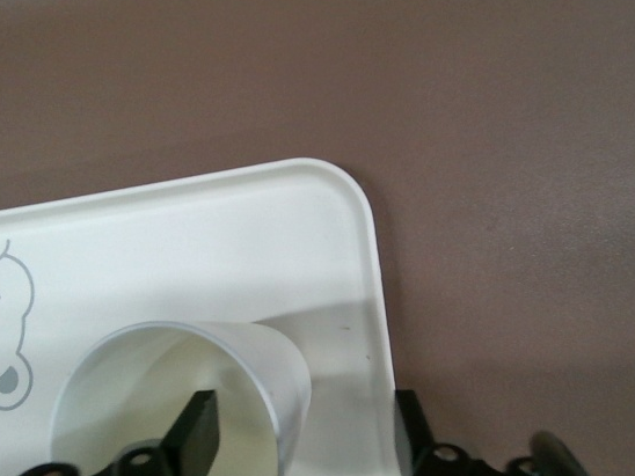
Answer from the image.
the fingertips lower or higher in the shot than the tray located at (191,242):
lower
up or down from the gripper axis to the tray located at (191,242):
up
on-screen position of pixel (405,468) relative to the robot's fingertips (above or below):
below
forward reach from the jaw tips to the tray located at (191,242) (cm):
6.5
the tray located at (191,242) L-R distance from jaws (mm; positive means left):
59
